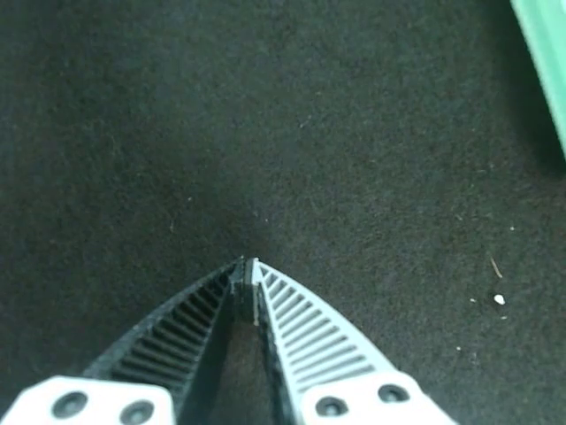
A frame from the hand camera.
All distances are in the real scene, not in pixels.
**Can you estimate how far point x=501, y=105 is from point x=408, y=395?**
approx. 12.5 cm

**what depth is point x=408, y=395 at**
approx. 7.6 cm

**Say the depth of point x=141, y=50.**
approx. 15.5 cm

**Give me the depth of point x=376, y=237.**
approx. 15.6 cm

